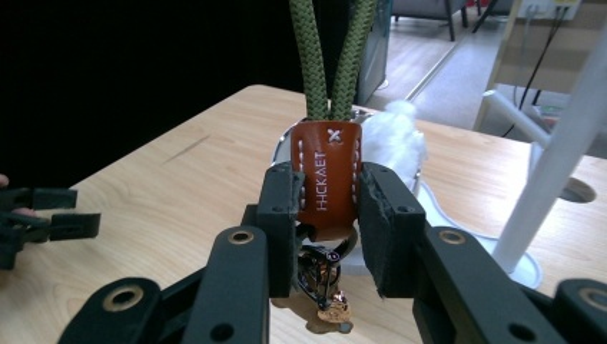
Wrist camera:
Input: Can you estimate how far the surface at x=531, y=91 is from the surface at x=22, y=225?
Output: around 2411 millimetres
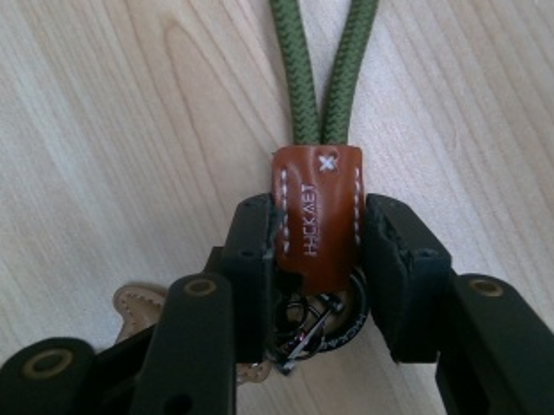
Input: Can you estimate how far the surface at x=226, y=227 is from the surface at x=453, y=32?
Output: around 84 millimetres
